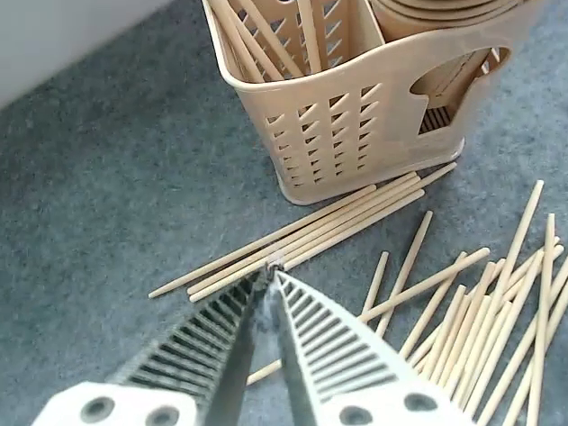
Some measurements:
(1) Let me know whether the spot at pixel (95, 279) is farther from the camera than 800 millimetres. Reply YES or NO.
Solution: NO
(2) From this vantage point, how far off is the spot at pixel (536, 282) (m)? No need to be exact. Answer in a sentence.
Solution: The spot at pixel (536, 282) appears at a camera distance of 0.27 metres.
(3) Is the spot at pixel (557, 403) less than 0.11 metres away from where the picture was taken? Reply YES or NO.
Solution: NO
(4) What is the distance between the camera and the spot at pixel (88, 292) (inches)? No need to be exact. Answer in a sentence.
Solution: Along the camera's viewing axis, the spot at pixel (88, 292) is 13 inches out.
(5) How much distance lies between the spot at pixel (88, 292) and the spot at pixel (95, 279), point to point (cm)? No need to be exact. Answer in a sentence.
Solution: The Euclidean distance from the spot at pixel (88, 292) to the spot at pixel (95, 279) measures 1 centimetre.
